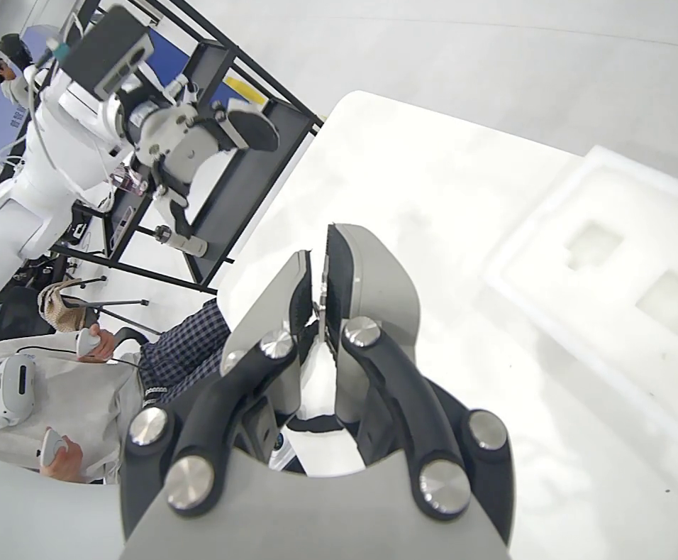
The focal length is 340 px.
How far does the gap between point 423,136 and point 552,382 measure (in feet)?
1.364

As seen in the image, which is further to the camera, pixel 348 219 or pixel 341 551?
pixel 348 219

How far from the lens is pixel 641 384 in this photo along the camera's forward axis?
0.314 metres

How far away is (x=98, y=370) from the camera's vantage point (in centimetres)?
89.8

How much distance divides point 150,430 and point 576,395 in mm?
432

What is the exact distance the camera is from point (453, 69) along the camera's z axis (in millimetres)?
1311

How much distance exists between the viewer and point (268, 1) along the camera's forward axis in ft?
8.438

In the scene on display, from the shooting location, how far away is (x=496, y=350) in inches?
17.01

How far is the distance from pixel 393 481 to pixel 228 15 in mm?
4162

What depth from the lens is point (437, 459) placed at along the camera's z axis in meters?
0.065

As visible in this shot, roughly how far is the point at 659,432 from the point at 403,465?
0.409m

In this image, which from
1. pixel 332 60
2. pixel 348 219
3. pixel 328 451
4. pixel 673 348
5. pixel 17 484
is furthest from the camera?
pixel 332 60

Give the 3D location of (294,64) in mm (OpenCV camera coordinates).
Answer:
(-294, -1392, 2044)

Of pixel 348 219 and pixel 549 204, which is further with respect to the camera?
pixel 348 219

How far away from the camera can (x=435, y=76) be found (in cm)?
135.1

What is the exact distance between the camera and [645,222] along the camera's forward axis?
336 millimetres

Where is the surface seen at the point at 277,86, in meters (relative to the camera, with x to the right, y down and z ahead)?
(-0.191, -0.588, 0.969)
